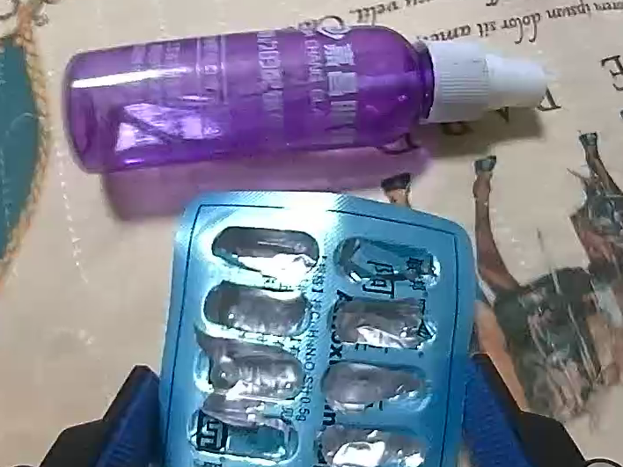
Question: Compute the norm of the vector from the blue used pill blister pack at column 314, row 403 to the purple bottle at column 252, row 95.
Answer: 2.7 inches

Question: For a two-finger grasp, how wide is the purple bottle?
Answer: 1.2 inches

